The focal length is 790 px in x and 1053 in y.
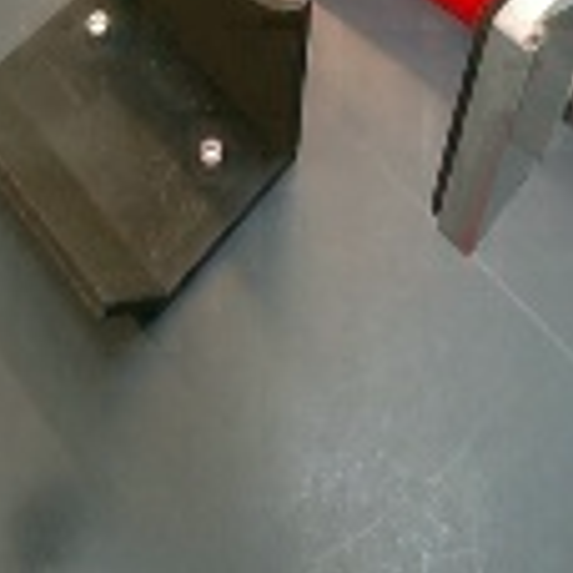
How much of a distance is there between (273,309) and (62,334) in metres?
0.083

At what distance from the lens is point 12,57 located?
13.54 inches

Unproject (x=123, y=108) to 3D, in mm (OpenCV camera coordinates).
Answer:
(-72, -59, 337)

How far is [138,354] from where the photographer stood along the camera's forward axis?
12.07 inches

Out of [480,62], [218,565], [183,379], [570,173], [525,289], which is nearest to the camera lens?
[480,62]

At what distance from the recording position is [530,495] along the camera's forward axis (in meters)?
0.297

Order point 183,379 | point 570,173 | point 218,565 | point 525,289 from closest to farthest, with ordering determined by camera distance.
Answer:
point 218,565
point 183,379
point 525,289
point 570,173

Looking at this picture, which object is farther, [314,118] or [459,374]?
[314,118]

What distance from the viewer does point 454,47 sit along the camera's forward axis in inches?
14.53

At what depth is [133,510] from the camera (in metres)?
0.286

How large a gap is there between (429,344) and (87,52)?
0.583ft

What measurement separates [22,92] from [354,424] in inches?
7.03

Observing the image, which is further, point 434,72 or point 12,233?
point 434,72

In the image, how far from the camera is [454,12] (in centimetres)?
37.5

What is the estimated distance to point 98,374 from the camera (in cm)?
30.2

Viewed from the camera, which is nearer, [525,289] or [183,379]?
[183,379]

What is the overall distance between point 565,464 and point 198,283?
0.147m

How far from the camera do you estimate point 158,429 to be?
297mm

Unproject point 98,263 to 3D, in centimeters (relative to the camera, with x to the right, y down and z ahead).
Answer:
(-6.9, -0.6, 28.8)

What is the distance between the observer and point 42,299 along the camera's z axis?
312 mm

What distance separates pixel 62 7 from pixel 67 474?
0.542ft

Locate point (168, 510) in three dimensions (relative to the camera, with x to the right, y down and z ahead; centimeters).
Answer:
(-4.2, 5.9, 28.7)

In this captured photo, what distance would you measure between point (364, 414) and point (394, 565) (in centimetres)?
4.2
